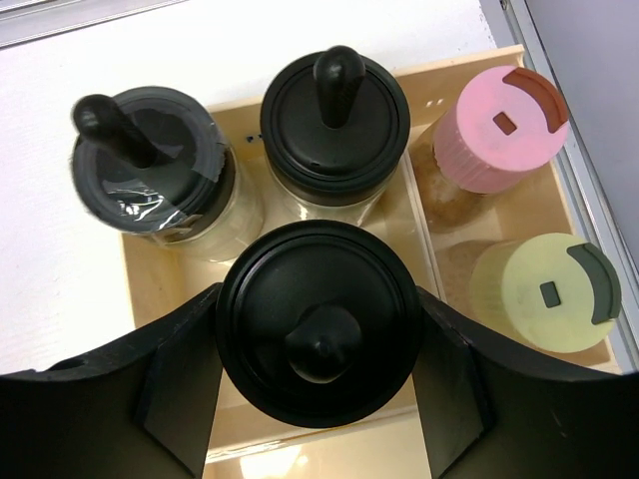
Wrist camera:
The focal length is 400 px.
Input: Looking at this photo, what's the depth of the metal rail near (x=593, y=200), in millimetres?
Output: The camera is 287 millimetres from the metal rail near (x=593, y=200).
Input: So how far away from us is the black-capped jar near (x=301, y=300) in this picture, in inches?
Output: About 4.3 inches.
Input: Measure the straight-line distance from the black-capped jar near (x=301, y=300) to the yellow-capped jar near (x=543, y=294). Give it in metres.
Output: I'd say 0.100 metres.
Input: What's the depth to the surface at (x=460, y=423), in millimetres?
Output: About 85 millimetres from the camera.
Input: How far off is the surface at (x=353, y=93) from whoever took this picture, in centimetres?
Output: The surface at (x=353, y=93) sits about 13.1 centimetres away.
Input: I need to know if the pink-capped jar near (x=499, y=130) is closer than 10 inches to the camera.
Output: yes
